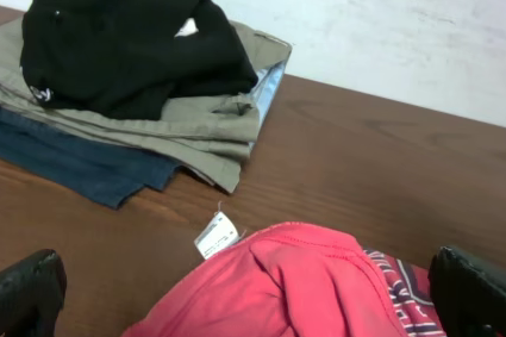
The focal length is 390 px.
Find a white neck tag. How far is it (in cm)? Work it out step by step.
Position in the image: (218, 237)
Edge pixels: (197, 246), (232, 223)
Span in pixels = √((232 - 197)² + (246 - 223)²) = 42 px
Real span ≈ 3.4 cm
Distance from the camera = focal length × real span / span in pixels = 390 × 3.4 / 42 = 31.6 cm
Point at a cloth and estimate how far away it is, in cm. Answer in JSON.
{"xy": [105, 172], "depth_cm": 32.5}
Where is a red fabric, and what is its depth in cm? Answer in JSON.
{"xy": [289, 289], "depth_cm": 23.7}
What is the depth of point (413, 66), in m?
0.585
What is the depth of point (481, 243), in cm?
37.8
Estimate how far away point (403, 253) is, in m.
0.344
